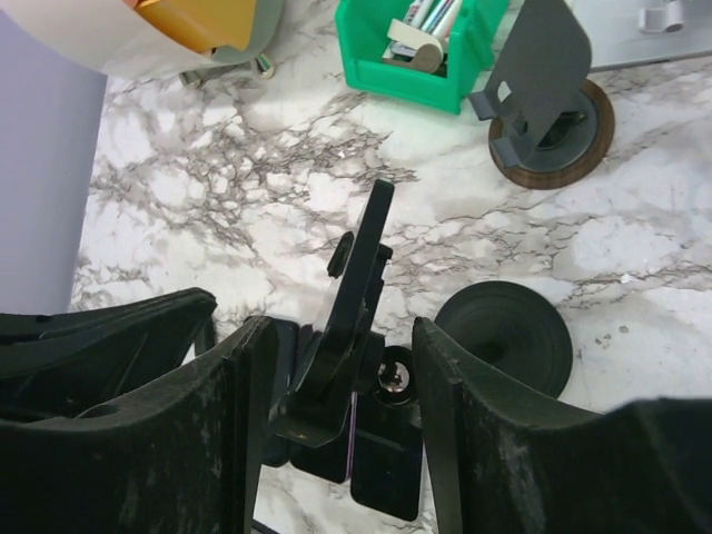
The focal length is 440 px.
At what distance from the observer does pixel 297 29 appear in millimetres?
491

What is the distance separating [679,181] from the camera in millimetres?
306

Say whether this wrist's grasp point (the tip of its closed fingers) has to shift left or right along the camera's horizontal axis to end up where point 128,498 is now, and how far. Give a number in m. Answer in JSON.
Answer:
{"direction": "left", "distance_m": 0.026}

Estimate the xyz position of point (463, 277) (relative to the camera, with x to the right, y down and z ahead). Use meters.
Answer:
(0.090, 0.006, 0.377)

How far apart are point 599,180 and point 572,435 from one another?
343 millimetres

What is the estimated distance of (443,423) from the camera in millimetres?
89

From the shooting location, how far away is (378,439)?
394 millimetres

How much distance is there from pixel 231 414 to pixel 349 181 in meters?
0.366

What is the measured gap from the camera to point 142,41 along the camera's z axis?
395 mm

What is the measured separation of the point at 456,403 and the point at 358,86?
0.382 m

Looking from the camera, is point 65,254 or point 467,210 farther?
point 65,254

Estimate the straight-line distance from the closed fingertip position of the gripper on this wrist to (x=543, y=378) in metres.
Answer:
0.240

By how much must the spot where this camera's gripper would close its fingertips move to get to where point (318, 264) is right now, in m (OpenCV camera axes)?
(-0.036, -0.026, 0.302)

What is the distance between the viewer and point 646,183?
12.42 inches

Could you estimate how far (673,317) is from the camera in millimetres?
301

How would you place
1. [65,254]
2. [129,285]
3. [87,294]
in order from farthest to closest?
[65,254]
[87,294]
[129,285]

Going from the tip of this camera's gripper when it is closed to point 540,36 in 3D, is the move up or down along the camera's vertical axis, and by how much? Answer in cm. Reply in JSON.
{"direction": "up", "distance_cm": 15.6}

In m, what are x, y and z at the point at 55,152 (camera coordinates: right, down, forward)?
(-0.475, -0.183, 0.672)

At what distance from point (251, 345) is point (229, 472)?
0.031 m

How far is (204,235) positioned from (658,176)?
0.467m

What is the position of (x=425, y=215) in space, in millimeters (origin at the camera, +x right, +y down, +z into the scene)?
(60, -50, 398)

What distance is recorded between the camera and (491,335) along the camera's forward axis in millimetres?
349

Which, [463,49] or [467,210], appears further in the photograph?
[467,210]

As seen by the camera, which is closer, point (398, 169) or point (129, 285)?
point (398, 169)

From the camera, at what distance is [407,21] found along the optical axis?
40.8cm

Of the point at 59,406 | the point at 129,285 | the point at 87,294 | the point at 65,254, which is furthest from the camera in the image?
the point at 65,254

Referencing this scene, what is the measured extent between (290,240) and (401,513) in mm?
283
